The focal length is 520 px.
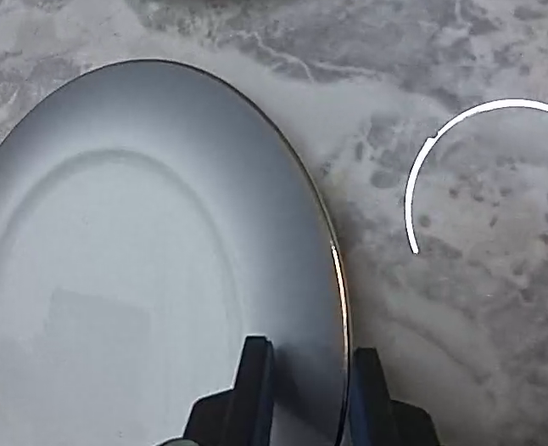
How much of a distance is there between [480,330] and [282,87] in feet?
0.299

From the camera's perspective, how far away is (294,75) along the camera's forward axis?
6.08 inches

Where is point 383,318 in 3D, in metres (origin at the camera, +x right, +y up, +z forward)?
(0.029, -0.025, 0.134)

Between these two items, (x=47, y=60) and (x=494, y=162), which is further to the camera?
(x=47, y=60)

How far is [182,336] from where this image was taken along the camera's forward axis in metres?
0.174

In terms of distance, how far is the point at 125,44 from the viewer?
0.195m

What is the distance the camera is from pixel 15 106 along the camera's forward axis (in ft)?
0.757

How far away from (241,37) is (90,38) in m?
0.083

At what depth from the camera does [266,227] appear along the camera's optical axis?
152 mm

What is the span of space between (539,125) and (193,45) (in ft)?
0.388

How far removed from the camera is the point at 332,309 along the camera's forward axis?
13.3 cm

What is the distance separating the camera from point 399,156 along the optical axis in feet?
0.446

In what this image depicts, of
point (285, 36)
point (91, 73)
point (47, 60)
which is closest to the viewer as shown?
point (285, 36)

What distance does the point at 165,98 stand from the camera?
17.3 cm

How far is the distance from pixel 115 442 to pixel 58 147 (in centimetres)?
11.9

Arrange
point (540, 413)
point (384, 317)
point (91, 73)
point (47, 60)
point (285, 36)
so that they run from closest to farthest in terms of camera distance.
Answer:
point (540, 413) < point (384, 317) < point (285, 36) < point (91, 73) < point (47, 60)

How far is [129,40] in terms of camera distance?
0.194m

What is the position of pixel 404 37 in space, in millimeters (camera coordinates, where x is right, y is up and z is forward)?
(36, 53, 139)

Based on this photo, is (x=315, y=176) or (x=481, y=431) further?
(x=315, y=176)

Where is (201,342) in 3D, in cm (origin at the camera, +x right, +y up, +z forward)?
(-2.4, -4.0, 16.9)

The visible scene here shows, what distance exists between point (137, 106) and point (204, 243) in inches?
2.23

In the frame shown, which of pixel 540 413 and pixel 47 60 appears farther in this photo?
pixel 47 60

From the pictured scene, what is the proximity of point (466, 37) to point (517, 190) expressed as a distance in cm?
4.5
